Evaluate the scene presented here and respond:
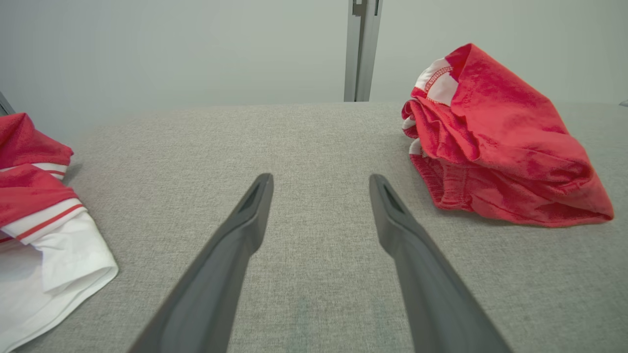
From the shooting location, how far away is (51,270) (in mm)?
151

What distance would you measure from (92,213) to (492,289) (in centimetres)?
33.1

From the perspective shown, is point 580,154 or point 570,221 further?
point 570,221

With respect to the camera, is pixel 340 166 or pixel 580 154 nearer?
pixel 580 154

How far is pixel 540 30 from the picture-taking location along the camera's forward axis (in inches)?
23.98

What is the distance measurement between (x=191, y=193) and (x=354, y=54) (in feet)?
1.861

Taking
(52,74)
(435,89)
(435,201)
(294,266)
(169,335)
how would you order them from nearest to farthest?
1. (169,335)
2. (294,266)
3. (435,201)
4. (435,89)
5. (52,74)

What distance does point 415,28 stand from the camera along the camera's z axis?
0.596 m

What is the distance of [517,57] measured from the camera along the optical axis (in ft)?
2.137

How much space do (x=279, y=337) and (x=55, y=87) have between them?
35.12 inches

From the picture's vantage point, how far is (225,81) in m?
0.644

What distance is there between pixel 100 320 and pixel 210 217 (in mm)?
95

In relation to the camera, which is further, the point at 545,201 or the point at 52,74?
the point at 52,74

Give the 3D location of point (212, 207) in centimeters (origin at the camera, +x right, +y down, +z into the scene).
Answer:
(-9.1, 3.5, 21.2)

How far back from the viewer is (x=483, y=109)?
20.8cm

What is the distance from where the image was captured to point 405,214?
82 millimetres

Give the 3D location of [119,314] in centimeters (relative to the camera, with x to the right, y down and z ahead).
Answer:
(-12.7, 9.5, 14.8)

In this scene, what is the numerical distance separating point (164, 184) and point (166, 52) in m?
0.518

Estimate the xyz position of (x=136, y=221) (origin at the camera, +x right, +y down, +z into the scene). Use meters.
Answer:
(-0.154, 0.046, 0.203)

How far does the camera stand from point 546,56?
0.652 m

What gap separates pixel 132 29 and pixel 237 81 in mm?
266

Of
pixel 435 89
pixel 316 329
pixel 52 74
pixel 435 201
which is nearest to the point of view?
pixel 316 329

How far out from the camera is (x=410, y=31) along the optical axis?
60.1 cm
